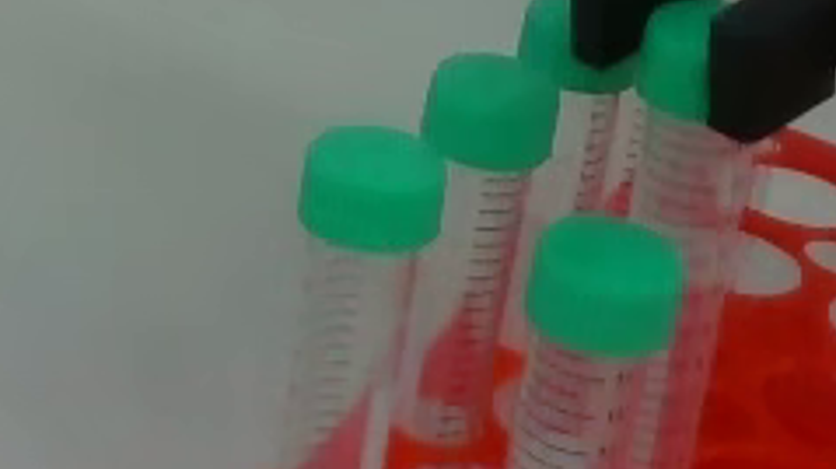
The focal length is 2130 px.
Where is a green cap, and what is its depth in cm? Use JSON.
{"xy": [606, 278], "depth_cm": 28.8}
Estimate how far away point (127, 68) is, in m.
0.587
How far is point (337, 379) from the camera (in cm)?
32.2
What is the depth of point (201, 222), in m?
0.519
